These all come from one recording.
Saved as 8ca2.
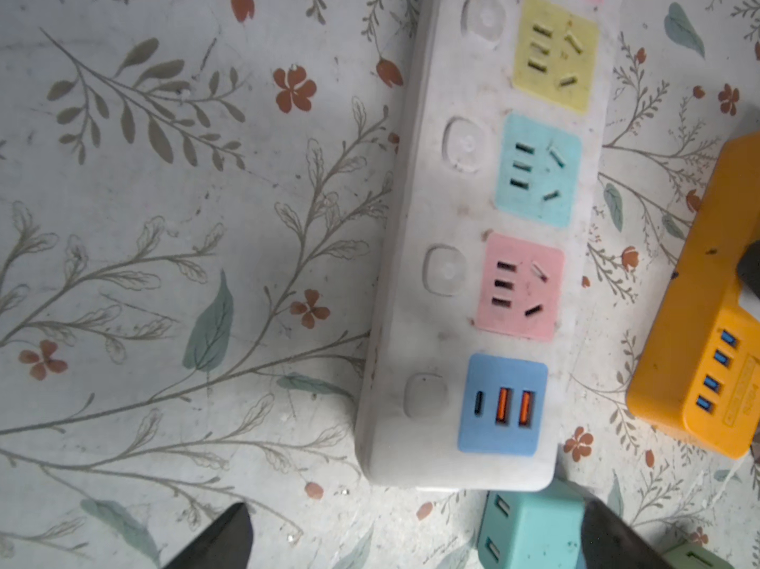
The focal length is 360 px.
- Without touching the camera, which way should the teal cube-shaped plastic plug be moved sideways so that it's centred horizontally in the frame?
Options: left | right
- left
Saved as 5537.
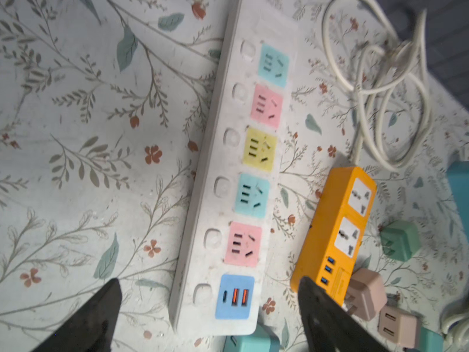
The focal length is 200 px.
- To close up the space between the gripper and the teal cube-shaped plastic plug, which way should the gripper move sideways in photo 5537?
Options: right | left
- right
